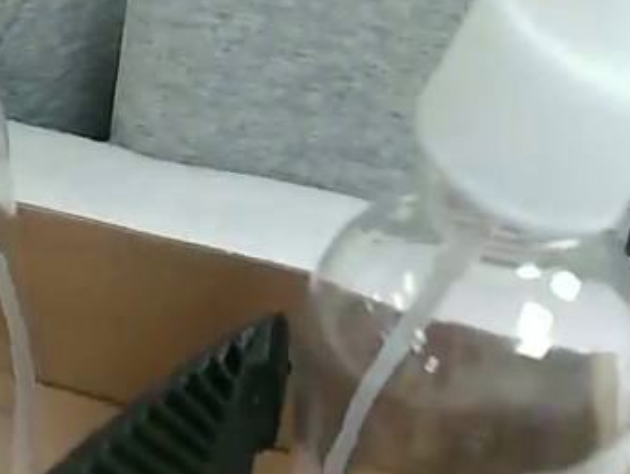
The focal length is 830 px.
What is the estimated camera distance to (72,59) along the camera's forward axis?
1.021 ft

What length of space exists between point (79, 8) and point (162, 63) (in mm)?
47

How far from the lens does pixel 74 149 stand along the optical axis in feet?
0.953

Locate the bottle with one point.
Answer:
(480, 395)

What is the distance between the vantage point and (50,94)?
1.059 feet

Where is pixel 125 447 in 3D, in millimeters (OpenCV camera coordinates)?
(-22, 25, 100)

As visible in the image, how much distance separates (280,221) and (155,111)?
5.9cm

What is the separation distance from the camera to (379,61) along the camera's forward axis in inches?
9.88

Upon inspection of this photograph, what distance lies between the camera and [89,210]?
262mm

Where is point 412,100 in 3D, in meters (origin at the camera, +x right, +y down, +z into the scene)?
(0.030, -0.042, 0.255)

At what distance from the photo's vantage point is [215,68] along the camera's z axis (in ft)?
0.881

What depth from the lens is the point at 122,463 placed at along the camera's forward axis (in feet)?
0.323

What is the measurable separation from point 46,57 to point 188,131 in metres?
0.072

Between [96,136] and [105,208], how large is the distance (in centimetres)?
6.8

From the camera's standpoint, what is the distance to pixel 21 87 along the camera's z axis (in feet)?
1.069
